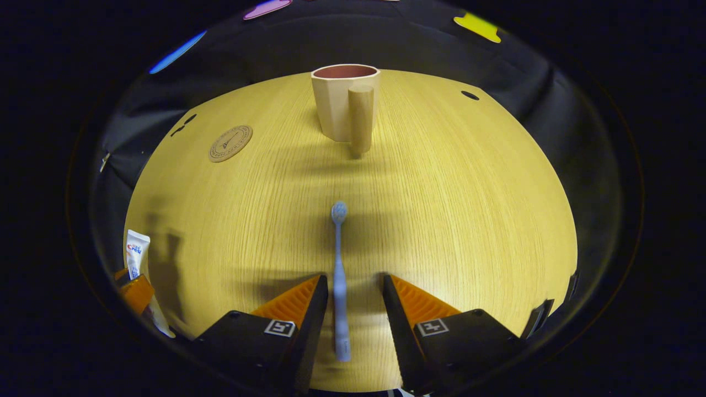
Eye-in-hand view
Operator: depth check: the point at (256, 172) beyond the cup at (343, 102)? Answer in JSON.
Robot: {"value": true}
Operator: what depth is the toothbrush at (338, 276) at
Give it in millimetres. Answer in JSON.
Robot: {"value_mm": 147}
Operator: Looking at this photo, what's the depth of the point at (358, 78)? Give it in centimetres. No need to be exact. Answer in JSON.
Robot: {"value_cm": 13}
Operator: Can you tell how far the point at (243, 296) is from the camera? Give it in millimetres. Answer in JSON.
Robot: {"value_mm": 137}
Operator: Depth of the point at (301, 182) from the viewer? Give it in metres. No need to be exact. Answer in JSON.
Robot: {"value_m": 0.20}
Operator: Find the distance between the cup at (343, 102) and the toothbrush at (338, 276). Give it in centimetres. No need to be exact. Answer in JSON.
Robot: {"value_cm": 20}
